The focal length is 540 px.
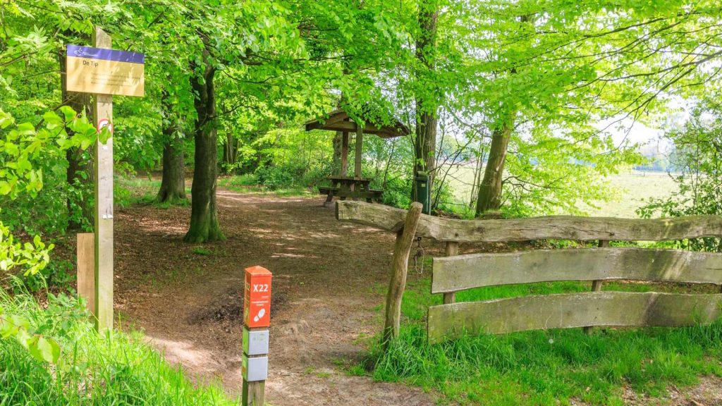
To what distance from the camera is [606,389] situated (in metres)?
4.54

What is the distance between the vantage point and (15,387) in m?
3.13

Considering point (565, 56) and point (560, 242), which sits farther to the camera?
point (560, 242)

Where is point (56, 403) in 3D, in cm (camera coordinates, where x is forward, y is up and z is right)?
(304, -114, -173)

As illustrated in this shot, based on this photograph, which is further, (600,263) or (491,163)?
(491,163)

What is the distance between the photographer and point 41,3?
4.58 metres

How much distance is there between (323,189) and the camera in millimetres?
17172

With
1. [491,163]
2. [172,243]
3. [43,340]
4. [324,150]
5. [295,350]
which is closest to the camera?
[43,340]

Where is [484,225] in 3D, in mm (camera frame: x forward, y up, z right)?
(5285, -226, 1220)

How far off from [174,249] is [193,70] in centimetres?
348

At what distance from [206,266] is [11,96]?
13.1 ft

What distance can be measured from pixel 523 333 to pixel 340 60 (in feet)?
18.9

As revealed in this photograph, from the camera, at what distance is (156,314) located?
275 inches

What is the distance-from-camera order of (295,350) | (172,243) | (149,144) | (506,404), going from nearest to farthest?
1. (506,404)
2. (295,350)
3. (149,144)
4. (172,243)

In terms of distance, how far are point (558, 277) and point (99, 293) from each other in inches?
173

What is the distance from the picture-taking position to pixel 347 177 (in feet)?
54.8

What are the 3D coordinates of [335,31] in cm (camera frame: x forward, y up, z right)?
(908, 291, -44)

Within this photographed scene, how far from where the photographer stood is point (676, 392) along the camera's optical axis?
4.62 meters

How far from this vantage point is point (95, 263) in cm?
479

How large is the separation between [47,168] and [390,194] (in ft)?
40.0

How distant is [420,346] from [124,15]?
4509 millimetres

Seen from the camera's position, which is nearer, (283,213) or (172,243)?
(172,243)

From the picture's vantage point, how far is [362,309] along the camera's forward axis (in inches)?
279
